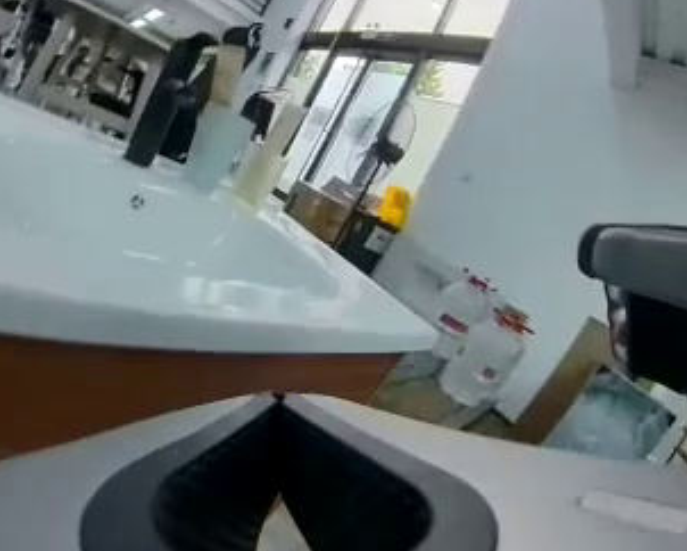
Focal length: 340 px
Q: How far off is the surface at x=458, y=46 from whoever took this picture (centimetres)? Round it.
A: 311 cm from the camera.
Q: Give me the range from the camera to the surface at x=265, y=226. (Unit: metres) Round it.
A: It's roughly 0.44 m from the lens.
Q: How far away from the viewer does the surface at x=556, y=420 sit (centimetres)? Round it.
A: Roughly 212 cm.
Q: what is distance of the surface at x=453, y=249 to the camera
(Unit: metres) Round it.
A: It's roughly 2.79 m from the lens.
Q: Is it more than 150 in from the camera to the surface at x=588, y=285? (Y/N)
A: N
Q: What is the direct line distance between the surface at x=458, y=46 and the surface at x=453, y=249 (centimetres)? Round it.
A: Just about 215 cm.
